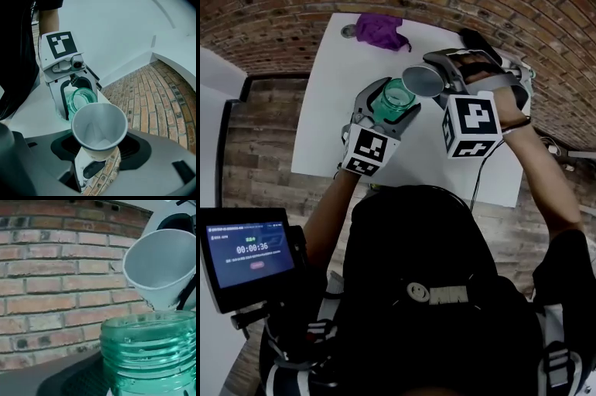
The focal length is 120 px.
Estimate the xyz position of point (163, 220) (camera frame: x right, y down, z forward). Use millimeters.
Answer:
(66, -89, 111)

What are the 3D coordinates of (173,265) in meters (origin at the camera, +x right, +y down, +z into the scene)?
(0.071, -0.033, 0.103)

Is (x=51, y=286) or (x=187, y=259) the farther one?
(x=51, y=286)

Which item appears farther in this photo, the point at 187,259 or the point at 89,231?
the point at 89,231

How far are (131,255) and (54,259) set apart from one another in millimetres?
397

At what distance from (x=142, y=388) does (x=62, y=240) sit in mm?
496

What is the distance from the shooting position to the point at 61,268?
0.450 metres

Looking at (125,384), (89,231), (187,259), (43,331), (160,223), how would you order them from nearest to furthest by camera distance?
(125,384) < (187,259) < (160,223) < (43,331) < (89,231)

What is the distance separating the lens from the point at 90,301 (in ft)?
1.512

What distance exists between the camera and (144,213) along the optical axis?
53.2 centimetres

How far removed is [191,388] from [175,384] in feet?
0.042

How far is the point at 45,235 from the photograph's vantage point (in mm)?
445

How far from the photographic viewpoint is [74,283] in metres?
0.455

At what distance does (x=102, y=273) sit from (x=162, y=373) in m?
0.442

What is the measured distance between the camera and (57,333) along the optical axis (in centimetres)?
43.3

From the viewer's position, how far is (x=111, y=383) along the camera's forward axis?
0.244 feet

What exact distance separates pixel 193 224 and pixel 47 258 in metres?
0.445

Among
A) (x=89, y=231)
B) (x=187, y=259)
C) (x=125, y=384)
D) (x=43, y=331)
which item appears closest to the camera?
(x=125, y=384)

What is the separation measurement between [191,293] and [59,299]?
0.411 m

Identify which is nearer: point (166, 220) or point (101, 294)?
point (166, 220)

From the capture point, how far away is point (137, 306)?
19.36 inches

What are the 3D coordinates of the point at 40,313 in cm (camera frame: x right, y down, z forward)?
(-18.7, 5.0, 42.9)

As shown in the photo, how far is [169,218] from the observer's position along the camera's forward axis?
0.108 metres
